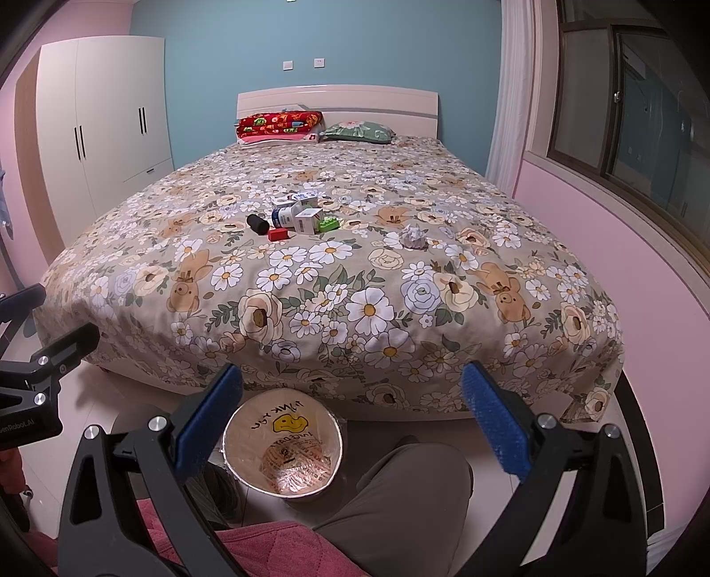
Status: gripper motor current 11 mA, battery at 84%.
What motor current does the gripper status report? 11 mA
How far is the crumpled paper at pixel (414, 235) away from the point at (167, 98) in inches? Answer in a sentence. The Euclidean distance from the crumpled paper at pixel (414, 235) to the point at (167, 98) measures 122.3 inches.
Farther one, the bed at pixel (355, 311) or the bin at pixel (283, 448)? Answer in a sentence. Between the bed at pixel (355, 311) and the bin at pixel (283, 448), the more distant from the lens is the bin.
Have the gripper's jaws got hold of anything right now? No, the open jaws aren't holding anything.
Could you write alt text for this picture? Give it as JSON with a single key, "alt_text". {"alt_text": "A bedroom with a large bed under a floral cover, a few small items scattered on top, and an open gripper in the foreground."}
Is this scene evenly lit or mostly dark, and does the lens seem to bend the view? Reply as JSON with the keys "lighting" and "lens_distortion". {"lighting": "evenly lit", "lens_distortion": true}
How far is it from the bin at pixel (283, 448) over to the bed at pixel (355, 311) in inches? Answer in a sentence. A straight line from the bin at pixel (283, 448) to the bed at pixel (355, 311) would be 21.2 inches long.
